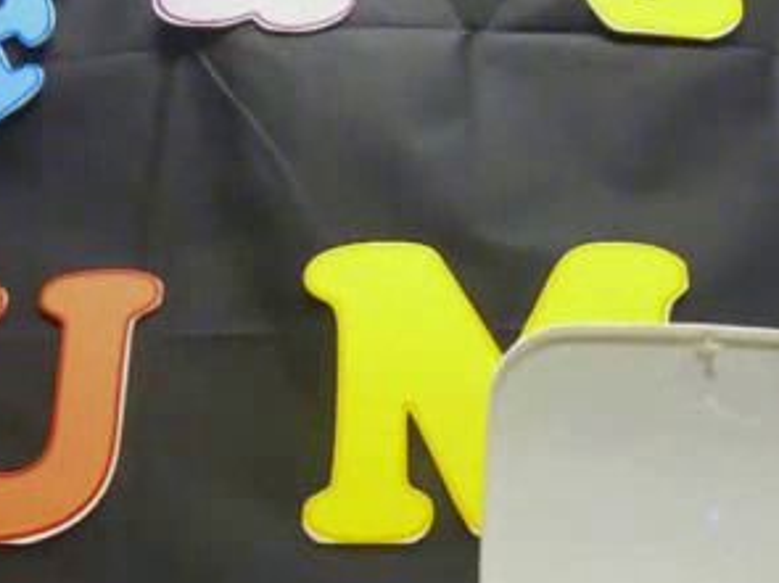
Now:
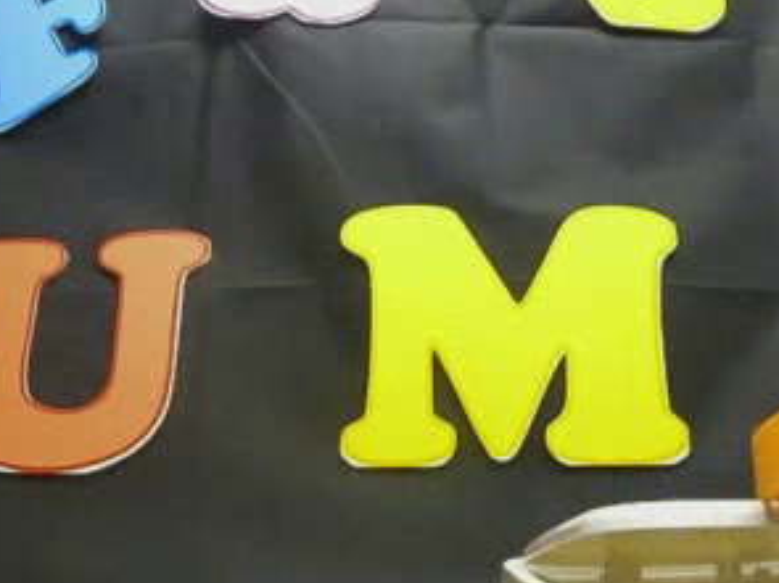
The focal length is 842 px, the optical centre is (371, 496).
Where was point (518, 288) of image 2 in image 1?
[505, 337]
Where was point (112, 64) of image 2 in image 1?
[60, 80]
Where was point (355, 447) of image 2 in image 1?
[319, 519]
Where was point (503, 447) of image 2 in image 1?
[484, 521]
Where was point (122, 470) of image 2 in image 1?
[66, 540]
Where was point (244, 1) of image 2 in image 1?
[204, 8]
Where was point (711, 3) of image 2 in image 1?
[726, 7]
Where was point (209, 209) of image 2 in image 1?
[163, 245]
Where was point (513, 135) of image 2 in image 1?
[502, 159]
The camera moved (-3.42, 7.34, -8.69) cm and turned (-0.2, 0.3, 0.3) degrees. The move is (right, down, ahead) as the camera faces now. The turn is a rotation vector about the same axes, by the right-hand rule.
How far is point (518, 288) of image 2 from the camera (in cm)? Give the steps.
Same point in image 1: (505, 337)
Lens distortion: too large to triangulate
Depth ≈ 82.7 cm
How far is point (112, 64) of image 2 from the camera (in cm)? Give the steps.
Same point in image 1: (60, 80)
Lens distortion: too large to triangulate
Depth ≈ 88.0 cm
